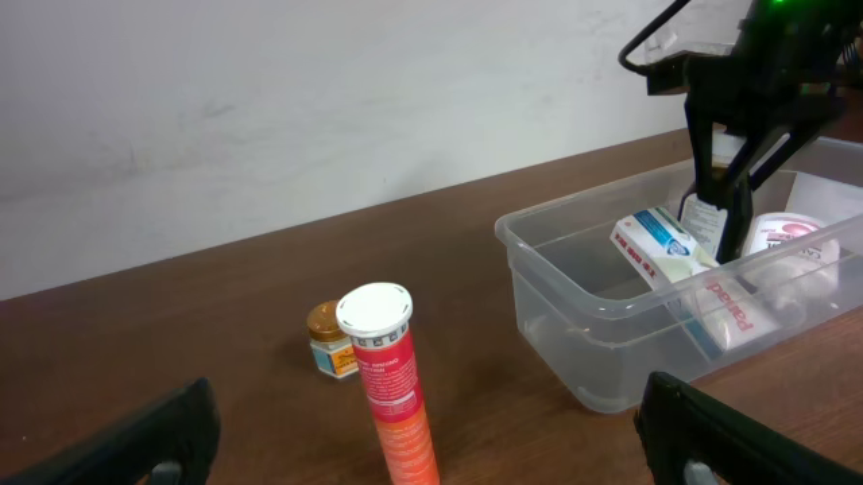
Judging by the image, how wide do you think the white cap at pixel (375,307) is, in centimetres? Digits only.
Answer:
3.2
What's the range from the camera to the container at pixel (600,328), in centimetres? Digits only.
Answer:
24.5
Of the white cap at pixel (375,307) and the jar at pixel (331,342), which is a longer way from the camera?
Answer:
jar
